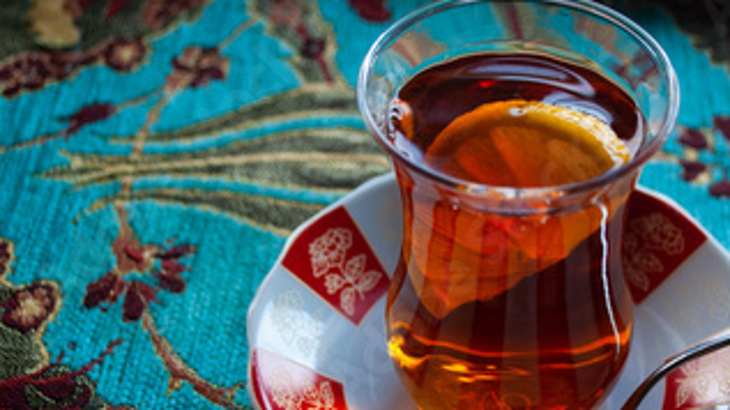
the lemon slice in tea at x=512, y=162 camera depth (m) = 0.275
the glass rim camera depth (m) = 0.297
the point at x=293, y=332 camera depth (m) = 0.304
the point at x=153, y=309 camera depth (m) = 0.349
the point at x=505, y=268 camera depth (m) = 0.271
